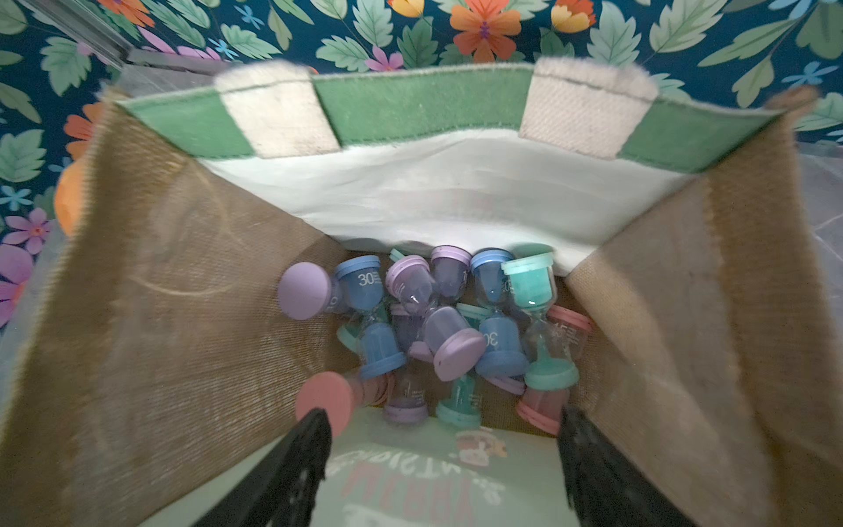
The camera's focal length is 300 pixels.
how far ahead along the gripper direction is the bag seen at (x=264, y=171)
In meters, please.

0.079

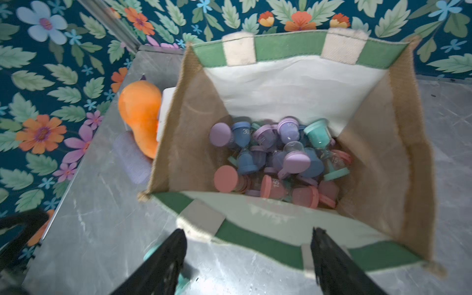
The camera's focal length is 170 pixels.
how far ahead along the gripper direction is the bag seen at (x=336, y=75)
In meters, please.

0.159

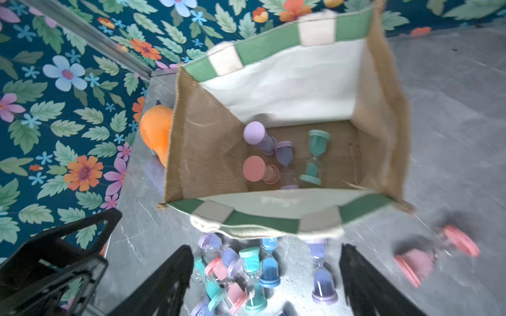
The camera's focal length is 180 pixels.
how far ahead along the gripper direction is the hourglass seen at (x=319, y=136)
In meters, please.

0.279

